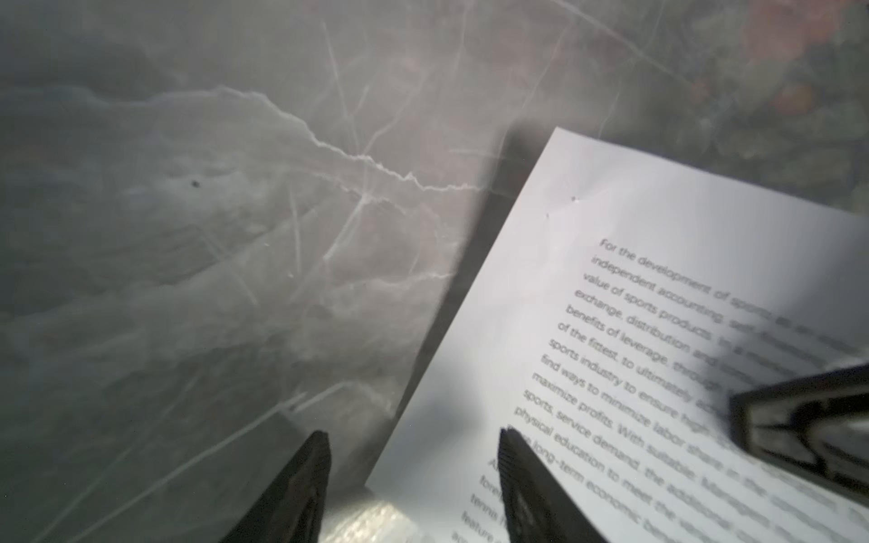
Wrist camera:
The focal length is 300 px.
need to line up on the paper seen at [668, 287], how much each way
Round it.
Right 8 centimeters, then up 4 centimeters.
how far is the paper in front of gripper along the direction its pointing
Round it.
3 centimeters.
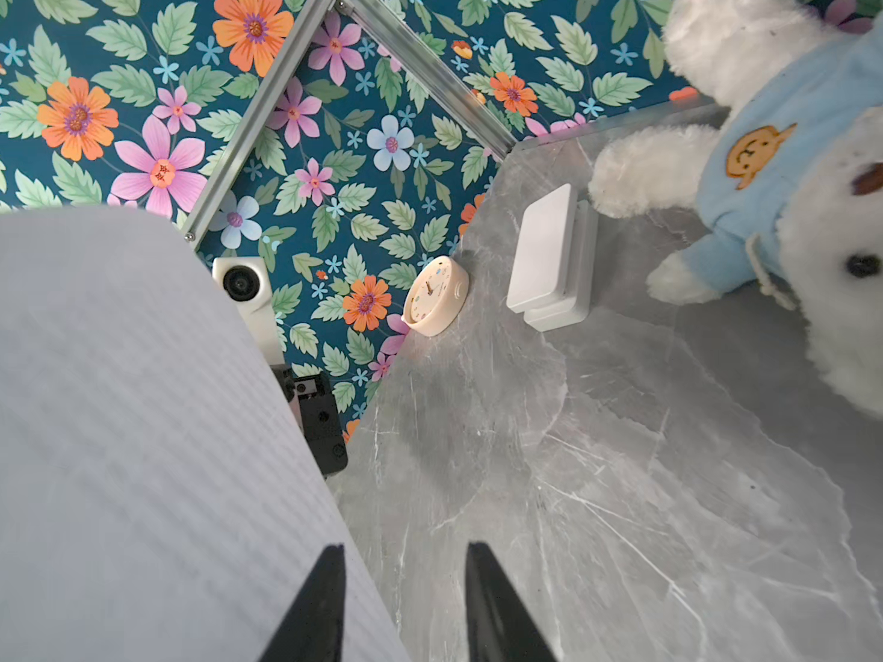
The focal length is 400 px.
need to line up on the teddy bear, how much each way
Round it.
Right 21 centimeters, then up 6 centimeters.
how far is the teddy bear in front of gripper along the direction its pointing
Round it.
15 centimeters.
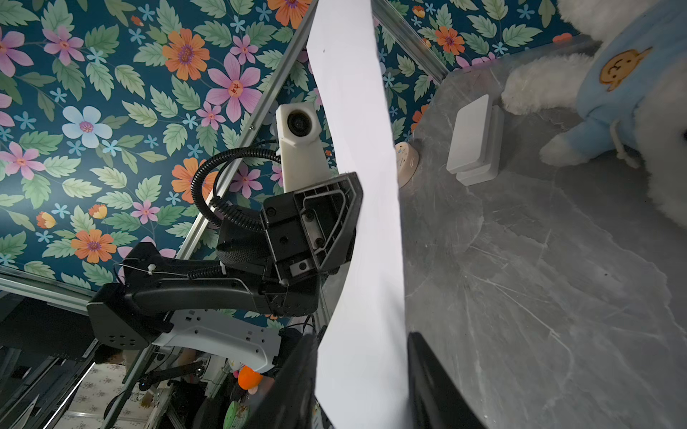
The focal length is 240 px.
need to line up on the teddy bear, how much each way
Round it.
Right 26 centimeters, then up 8 centimeters.
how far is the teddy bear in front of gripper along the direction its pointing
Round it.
20 centimeters.
